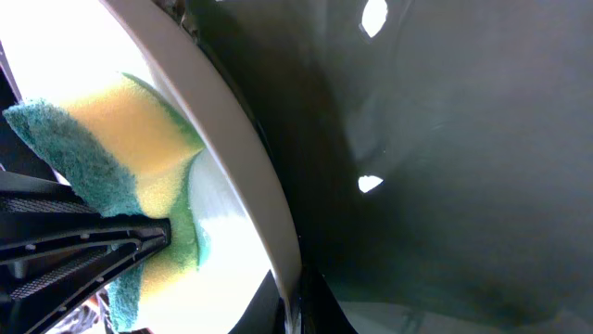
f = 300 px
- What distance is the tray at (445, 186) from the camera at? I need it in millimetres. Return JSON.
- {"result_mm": 59}
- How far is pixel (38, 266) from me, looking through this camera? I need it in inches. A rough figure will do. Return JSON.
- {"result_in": 5}
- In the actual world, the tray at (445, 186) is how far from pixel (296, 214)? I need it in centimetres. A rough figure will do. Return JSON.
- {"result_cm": 5}
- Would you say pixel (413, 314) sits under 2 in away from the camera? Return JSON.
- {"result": false}
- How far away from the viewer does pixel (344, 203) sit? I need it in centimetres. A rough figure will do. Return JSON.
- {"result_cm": 8}
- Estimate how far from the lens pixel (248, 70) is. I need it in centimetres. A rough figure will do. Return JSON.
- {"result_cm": 8}
